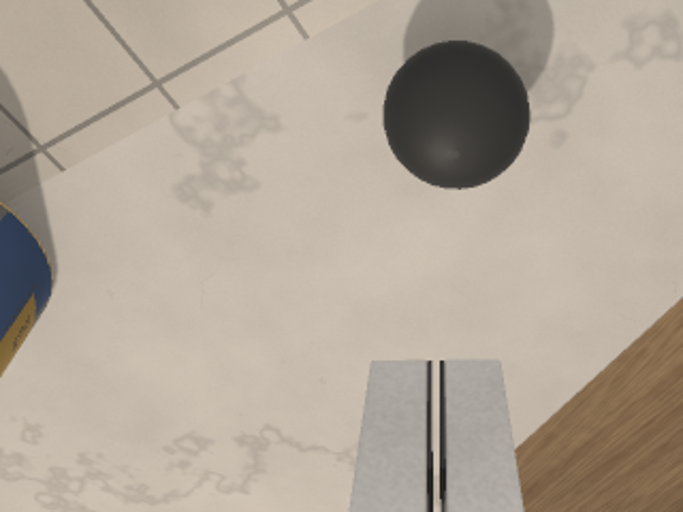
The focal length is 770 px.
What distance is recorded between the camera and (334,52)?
0.219 meters

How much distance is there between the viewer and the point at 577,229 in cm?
24.6

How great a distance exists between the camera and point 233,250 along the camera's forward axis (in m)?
0.272

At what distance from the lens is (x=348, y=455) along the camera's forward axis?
1.104ft

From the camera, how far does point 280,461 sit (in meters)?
0.345

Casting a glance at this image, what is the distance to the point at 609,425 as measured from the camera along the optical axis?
5.154 feet

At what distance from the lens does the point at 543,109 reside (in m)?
0.221

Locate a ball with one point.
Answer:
(455, 114)
